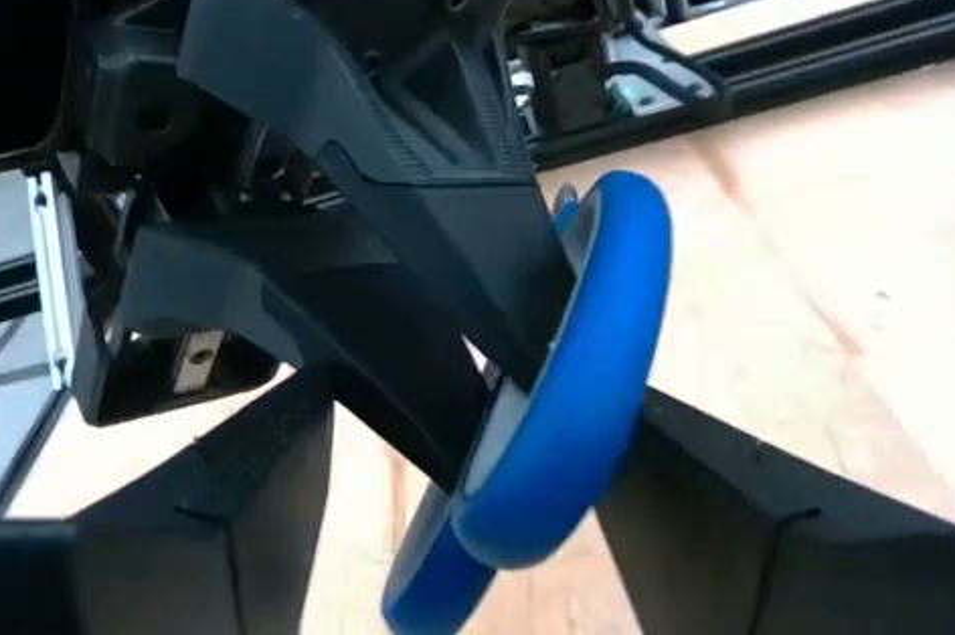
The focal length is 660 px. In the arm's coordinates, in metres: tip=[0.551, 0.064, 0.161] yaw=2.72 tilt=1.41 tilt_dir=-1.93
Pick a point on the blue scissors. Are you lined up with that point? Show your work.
Blue scissors: at (553, 441)
Spot straight below the gripper: (450, 386)
Offset right in the image ~ 0.014 m
Offset up in the image ~ -0.033 m
Image right, in the arm's axes = (cos(yaw), sin(yaw)) = (cos(2.72), sin(2.72)) = (-0.912, 0.409)
Image up, in the arm's axes = (-sin(yaw), cos(yaw)) = (-0.409, -0.912)
Move = offset right * image right + offset up * image up = 0.014 * (-0.912, 0.409) + (-0.033) * (-0.409, -0.912) = (0.001, 0.036) m
Goal = tip + move = (0.551, 0.064) + (0.001, 0.036) = (0.552, 0.100) m
Length of the move = sqrt(0.001**2 + 0.036**2) = 0.036 m
Lined up (within 0.02 m)? 0.036 >= 0.02, so no
